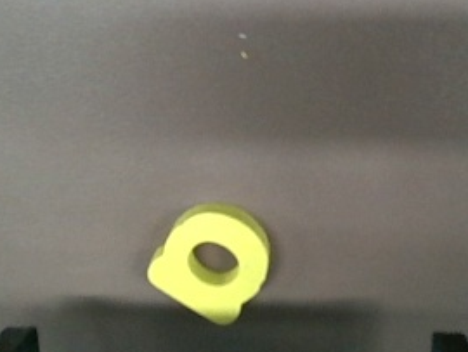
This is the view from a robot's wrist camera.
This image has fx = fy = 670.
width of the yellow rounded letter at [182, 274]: 2.5 cm.
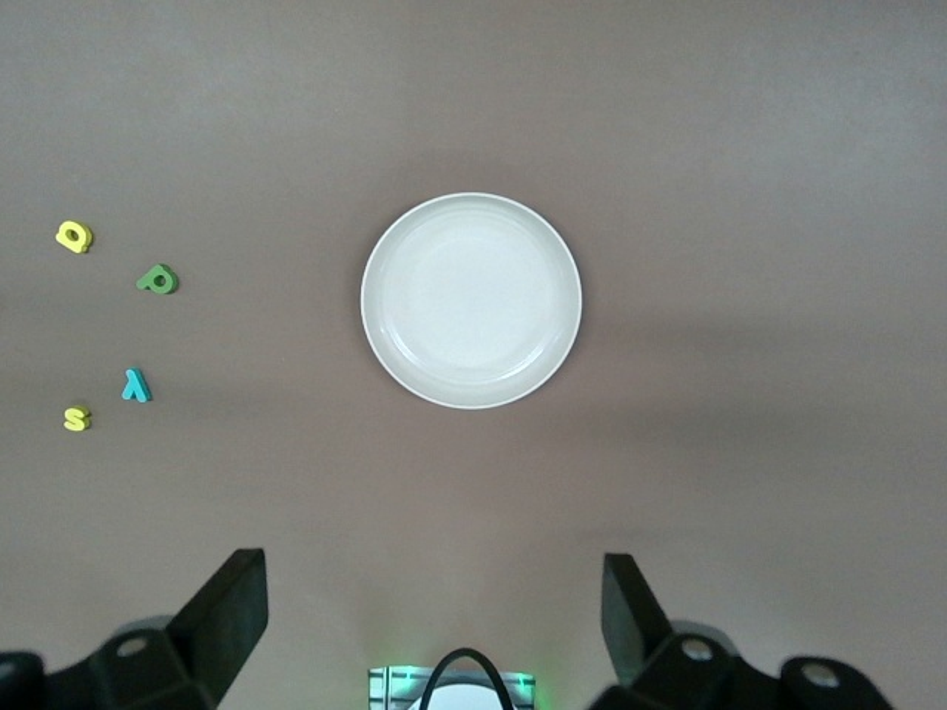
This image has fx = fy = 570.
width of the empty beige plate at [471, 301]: 20.0 cm.
